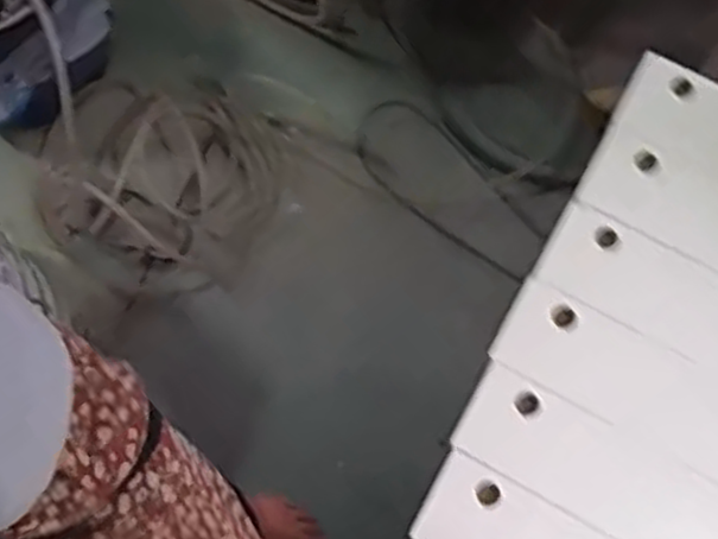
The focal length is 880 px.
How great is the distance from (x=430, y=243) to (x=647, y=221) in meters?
0.726

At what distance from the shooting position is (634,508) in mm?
559

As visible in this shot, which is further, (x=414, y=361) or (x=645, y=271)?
(x=414, y=361)

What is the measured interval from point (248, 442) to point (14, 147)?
0.573m

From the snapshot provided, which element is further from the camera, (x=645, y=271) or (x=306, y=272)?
(x=306, y=272)

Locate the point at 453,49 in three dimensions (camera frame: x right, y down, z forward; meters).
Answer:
(0.141, -0.337, 1.367)

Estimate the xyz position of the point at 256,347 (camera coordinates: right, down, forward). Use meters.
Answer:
(-0.152, 0.113, 1.286)

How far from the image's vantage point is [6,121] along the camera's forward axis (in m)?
1.286

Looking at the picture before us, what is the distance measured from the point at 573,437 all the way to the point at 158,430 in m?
0.267

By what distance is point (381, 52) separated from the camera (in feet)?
4.519

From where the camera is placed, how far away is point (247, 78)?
1.325m

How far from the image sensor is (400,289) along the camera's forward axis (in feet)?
4.282

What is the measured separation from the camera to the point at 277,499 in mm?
1220

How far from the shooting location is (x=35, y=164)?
52.36 inches

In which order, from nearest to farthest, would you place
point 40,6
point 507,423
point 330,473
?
point 507,423 < point 40,6 < point 330,473

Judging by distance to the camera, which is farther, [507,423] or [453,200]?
[453,200]

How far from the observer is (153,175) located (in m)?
1.281

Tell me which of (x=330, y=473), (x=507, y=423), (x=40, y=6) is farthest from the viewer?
(x=330, y=473)

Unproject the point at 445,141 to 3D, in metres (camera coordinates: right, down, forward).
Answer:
(0.128, -0.196, 1.367)

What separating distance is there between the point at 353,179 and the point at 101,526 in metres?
0.970

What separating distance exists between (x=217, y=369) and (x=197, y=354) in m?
0.037

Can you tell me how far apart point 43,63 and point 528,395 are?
988 mm

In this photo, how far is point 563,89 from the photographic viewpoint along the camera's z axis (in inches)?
52.26
